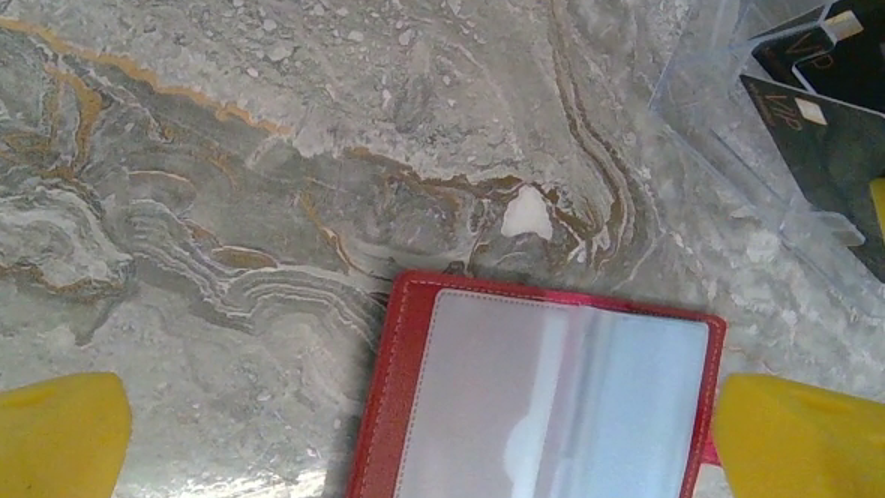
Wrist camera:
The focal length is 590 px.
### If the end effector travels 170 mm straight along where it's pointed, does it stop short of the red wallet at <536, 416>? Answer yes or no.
No

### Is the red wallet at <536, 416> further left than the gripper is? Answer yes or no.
No

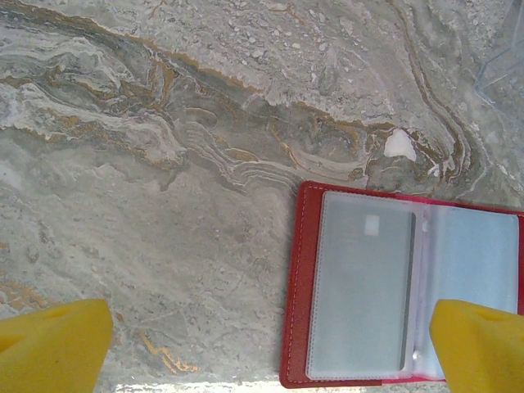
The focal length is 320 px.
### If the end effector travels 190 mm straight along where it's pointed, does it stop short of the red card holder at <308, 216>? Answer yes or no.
No

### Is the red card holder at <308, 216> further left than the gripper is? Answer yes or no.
No

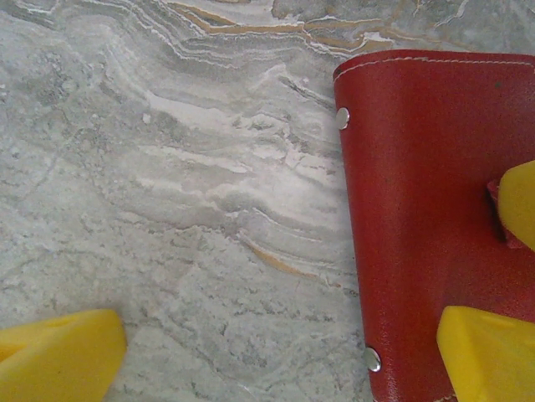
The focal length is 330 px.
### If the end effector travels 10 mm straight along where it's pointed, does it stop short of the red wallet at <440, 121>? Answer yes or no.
Yes

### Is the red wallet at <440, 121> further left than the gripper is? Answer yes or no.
No

